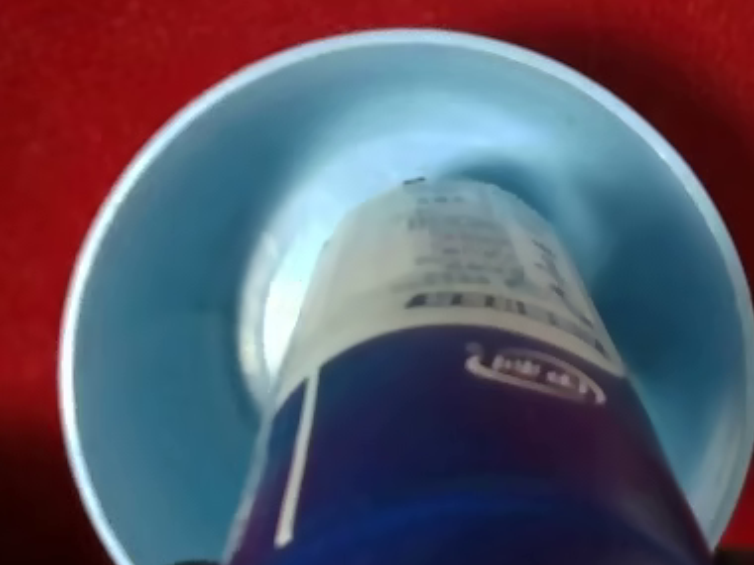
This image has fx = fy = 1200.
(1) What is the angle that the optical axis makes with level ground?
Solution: 81 degrees
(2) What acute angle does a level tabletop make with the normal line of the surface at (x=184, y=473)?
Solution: 12 degrees
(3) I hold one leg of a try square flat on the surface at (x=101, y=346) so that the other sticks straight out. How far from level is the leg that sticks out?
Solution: 15 degrees
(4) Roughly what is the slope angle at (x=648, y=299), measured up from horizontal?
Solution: 64 degrees
